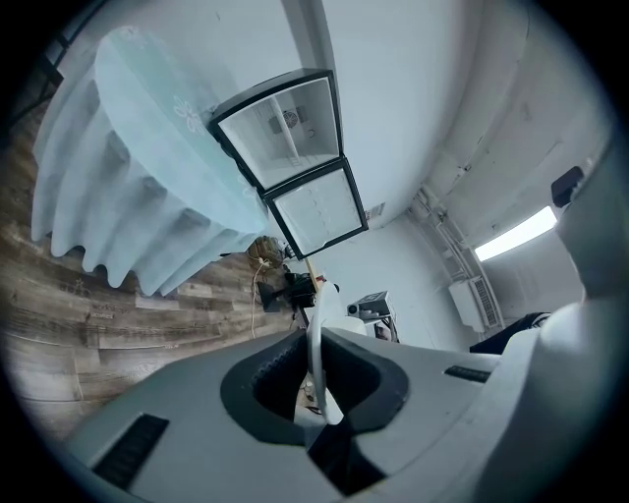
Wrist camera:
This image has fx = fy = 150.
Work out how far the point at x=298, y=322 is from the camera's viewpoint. ~232.3 cm.
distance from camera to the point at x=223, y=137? ~39.8 cm.
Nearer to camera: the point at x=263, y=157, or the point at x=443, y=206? The point at x=263, y=157.
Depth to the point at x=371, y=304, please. ~26.3 cm.
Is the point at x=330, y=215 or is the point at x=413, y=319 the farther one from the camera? The point at x=413, y=319.
